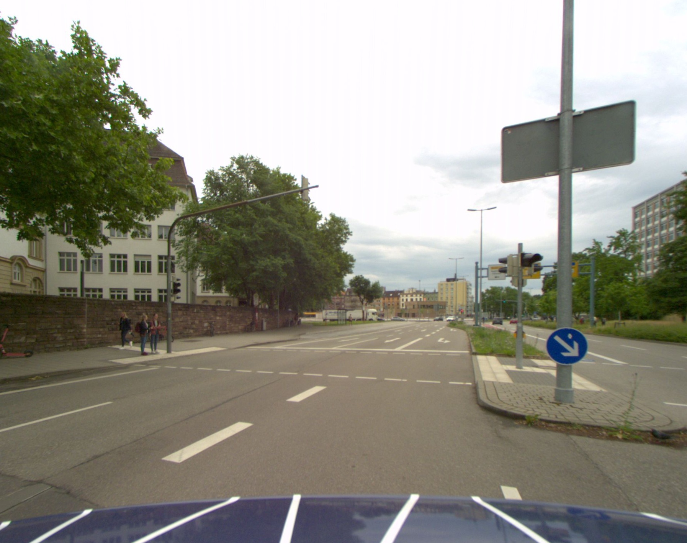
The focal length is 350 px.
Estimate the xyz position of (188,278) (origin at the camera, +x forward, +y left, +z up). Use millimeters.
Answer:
(34910, 16412, -610)

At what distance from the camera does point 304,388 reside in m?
7.68

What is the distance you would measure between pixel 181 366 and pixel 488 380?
31.7 ft

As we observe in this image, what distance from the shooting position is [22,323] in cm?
1121

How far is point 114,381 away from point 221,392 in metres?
3.65

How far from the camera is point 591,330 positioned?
3723 centimetres

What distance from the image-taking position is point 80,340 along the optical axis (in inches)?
527

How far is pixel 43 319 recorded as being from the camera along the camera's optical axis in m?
12.0

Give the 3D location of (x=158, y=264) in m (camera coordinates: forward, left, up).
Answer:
(34.14, 19.26, 0.73)

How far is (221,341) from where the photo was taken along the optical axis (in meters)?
19.9

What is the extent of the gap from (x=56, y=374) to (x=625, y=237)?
77.7 meters

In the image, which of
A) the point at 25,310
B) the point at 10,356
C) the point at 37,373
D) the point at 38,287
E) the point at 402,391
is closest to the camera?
the point at 402,391

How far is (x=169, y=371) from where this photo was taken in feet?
33.7

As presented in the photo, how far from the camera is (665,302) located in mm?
48030

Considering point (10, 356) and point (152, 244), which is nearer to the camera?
point (10, 356)

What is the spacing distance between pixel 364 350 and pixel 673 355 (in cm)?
1309

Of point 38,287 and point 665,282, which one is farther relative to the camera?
point 665,282

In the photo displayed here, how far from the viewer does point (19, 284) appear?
26057 mm

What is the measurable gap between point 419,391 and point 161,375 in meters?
7.29

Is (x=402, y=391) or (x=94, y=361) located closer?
(x=402, y=391)

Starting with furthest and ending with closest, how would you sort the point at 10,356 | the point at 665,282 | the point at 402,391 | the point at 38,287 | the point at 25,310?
the point at 665,282, the point at 38,287, the point at 25,310, the point at 10,356, the point at 402,391

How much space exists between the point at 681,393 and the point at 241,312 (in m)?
26.3

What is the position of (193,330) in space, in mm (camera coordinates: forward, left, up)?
(21736, 10068, -3837)
